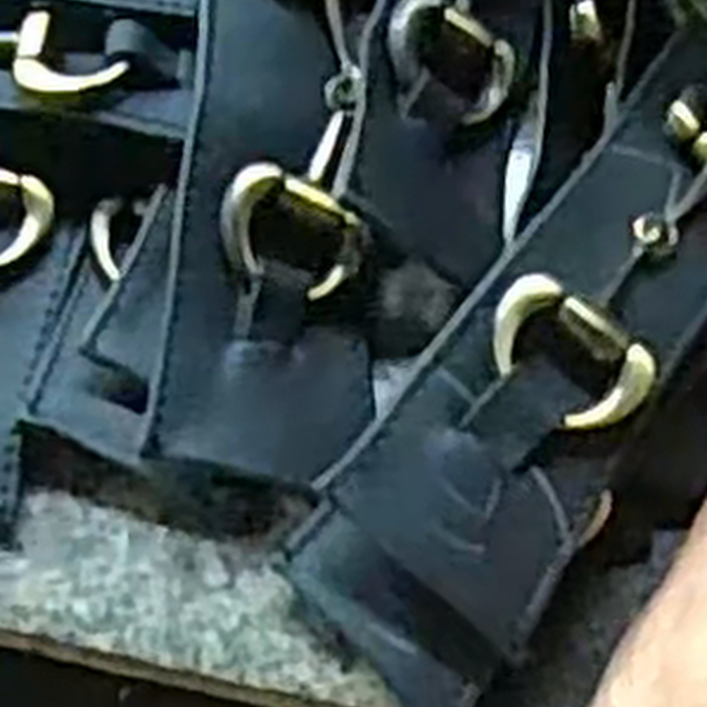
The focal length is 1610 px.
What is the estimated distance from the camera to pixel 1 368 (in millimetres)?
262

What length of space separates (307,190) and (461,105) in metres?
0.03

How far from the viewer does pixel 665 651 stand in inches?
9.73

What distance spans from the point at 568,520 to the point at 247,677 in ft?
0.18

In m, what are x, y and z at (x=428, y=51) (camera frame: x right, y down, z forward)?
(0.012, -0.051, 0.273)

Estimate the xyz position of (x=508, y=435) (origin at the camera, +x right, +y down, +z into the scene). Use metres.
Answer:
(0.023, 0.012, 0.247)

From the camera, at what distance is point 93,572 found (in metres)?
0.26

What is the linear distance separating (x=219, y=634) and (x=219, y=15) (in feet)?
0.33

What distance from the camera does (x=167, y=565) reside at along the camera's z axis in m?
0.26

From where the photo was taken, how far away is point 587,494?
0.827 ft

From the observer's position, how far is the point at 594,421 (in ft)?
0.82

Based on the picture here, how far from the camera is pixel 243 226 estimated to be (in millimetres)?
254

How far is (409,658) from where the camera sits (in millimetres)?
248

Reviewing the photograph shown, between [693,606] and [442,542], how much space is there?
1.59 inches

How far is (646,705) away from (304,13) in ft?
0.40

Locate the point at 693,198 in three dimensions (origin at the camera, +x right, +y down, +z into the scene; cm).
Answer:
(5.5, -2.5, 27.0)

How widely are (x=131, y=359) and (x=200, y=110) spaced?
0.04 m

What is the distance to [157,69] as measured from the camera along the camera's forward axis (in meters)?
0.27
